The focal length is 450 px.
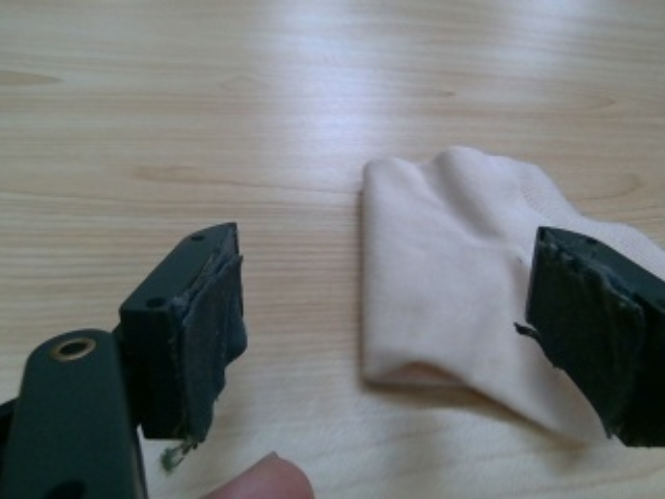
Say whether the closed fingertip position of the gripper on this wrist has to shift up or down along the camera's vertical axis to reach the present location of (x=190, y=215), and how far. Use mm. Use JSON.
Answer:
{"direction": "up", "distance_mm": 19}

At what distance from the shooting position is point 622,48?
0.963ft

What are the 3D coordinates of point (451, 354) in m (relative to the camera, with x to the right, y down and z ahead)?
(0.032, 0.028, 0.119)

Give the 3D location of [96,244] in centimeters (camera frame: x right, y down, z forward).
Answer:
(-7.2, -0.2, 13.8)

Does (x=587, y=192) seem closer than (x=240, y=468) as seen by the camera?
No

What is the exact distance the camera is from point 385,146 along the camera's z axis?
190 millimetres

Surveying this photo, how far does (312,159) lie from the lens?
0.583 feet

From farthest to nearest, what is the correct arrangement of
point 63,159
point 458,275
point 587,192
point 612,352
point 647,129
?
point 647,129, point 587,192, point 63,159, point 458,275, point 612,352

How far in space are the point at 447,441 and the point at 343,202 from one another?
0.285ft

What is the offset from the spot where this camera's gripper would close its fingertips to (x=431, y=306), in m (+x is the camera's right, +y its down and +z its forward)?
(0.016, 0.008, 0.012)

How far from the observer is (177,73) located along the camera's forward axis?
19.7 centimetres

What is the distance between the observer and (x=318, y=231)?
0.510ft

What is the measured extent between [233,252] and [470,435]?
0.08m

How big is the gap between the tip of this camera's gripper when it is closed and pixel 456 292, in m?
0.03

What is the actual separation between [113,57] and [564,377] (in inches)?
8.41

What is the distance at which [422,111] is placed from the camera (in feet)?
0.69

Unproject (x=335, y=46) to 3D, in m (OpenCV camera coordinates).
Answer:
(0.002, -0.105, 0.233)

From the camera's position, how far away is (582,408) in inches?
5.01

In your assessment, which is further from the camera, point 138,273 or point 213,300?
point 138,273

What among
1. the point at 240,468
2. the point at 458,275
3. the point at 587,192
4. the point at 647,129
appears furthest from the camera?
the point at 647,129

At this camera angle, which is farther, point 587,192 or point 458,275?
point 587,192

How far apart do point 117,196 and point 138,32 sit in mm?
106

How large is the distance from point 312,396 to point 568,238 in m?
0.07

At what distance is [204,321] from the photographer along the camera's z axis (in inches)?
2.98

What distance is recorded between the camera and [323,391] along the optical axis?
12.2 centimetres

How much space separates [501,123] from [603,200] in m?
0.06

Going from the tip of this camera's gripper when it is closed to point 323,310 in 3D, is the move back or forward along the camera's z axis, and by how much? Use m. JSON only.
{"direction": "forward", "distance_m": 0.023}
